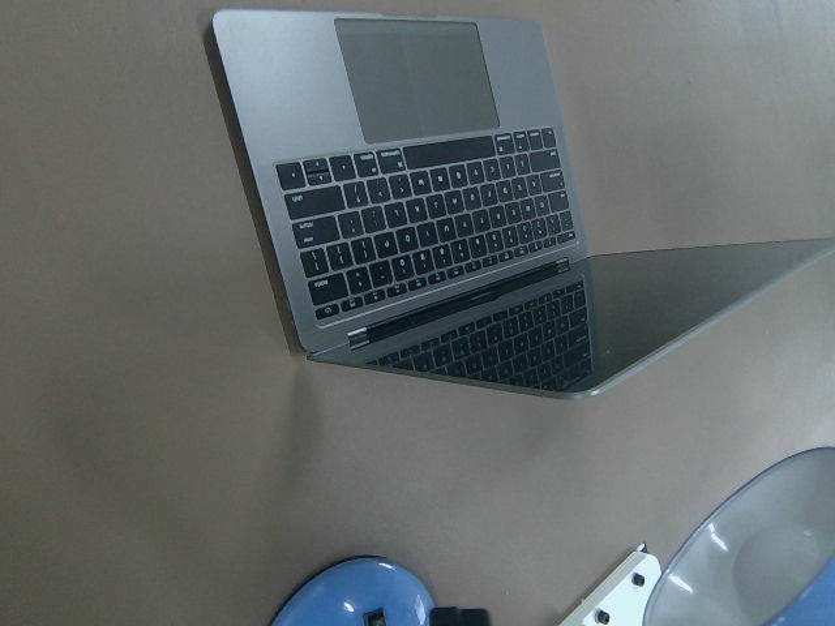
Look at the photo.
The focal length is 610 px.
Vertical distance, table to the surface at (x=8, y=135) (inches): 0
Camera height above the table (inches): 13
